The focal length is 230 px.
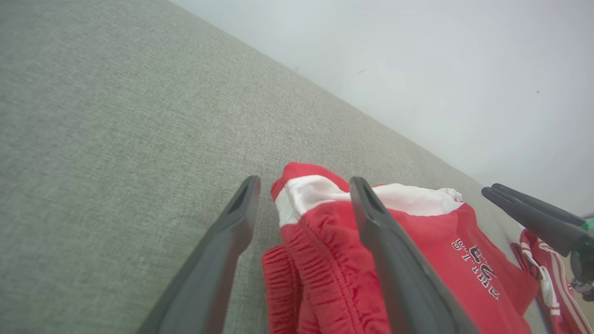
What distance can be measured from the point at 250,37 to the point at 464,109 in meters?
0.539

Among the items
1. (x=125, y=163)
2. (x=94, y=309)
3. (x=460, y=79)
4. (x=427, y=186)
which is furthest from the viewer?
(x=460, y=79)

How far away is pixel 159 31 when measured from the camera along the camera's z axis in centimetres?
20.1

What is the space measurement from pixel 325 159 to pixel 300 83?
12.7cm

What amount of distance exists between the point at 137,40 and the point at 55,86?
82 millimetres

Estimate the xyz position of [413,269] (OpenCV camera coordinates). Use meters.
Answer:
(0.032, 0.027, 0.063)

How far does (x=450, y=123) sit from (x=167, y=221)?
27.05 inches

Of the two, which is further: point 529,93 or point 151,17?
point 529,93

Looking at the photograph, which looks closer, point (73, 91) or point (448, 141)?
point (73, 91)

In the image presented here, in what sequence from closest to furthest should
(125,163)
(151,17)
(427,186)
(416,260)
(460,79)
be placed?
(416,260), (125,163), (151,17), (427,186), (460,79)

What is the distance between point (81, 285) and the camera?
0.298 ft

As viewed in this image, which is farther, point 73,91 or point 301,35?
point 301,35

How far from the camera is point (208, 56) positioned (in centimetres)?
21.6

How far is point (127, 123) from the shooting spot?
0.446ft

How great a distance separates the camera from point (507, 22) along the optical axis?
40.7 centimetres

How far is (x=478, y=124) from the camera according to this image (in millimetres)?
587

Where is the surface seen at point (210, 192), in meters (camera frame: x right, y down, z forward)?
(-0.056, 0.011, 0.140)

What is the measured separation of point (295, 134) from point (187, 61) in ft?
0.381

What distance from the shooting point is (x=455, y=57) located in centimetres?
46.3

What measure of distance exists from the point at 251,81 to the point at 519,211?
29.7cm

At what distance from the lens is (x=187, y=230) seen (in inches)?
4.82

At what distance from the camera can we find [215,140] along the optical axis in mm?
162

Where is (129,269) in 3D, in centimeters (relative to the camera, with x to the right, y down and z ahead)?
(-8.0, 4.4, 10.2)
